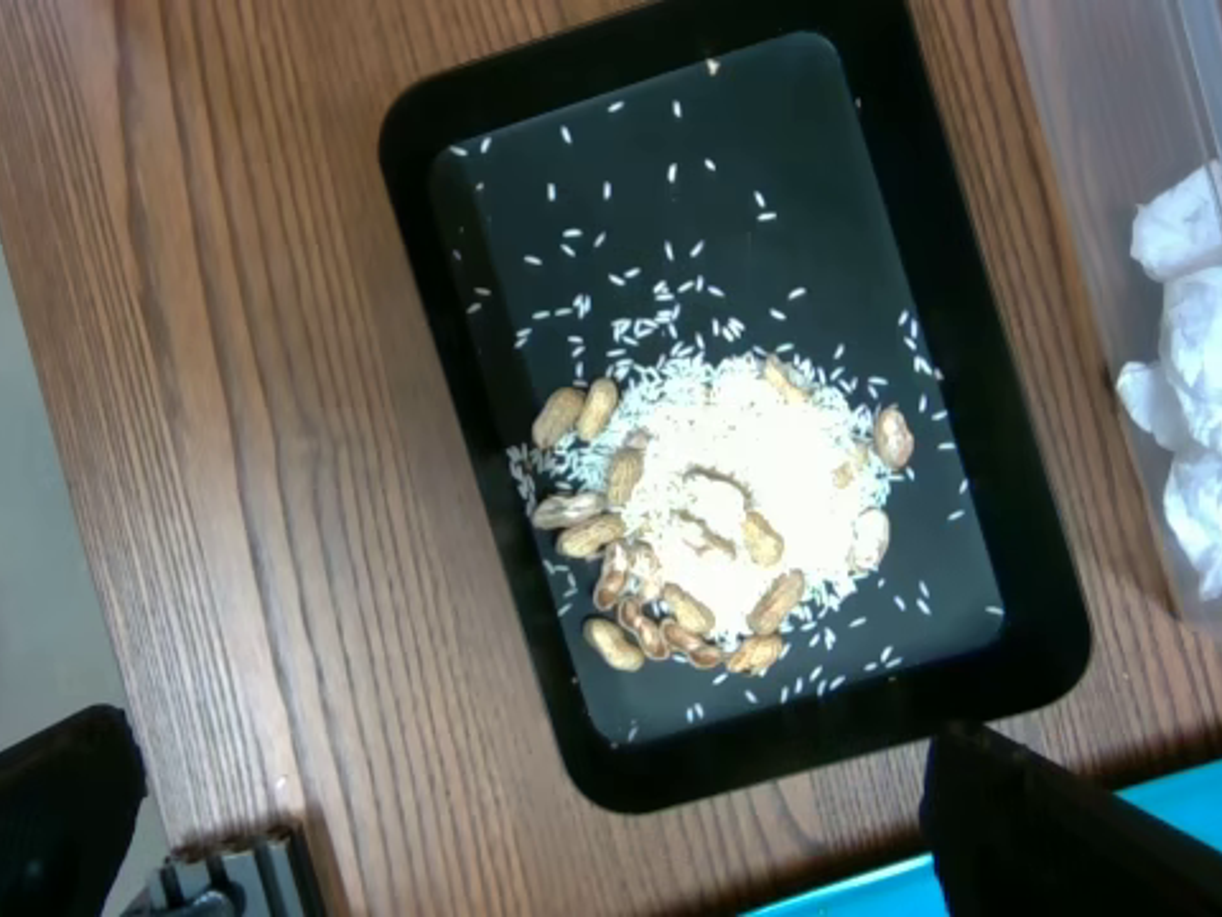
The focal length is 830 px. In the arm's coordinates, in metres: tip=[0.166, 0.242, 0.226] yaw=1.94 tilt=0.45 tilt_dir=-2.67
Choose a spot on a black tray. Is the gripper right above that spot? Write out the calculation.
Black tray: pixel (670, 737)
Where the gripper would land: (561, 540)
Gap right in the image ≈ 0.044 m
Gap up in the image ≈ -0.079 m
Image right, in the arm's axes = (cos(yaw), sin(yaw)) = (cos(1.94), sin(1.94)) = (-0.361, 0.933)
Image up, in the arm's axes = (-sin(yaw), cos(yaw)) = (-0.933, -0.361)
Move = gap right × image right + gap up × image up = 0.044 × (-0.361, 0.933) + (-0.079) × (-0.933, -0.361) = (0.058, 0.070) m
New position = tip + move = (0.166, 0.242) + (0.058, 0.070) = (0.224, 0.312) m
Distance to move = √(0.058² + 0.070²) = 0.091 m
Lined up (within 0.02 m)? 0.091 ≥ 0.02, so no
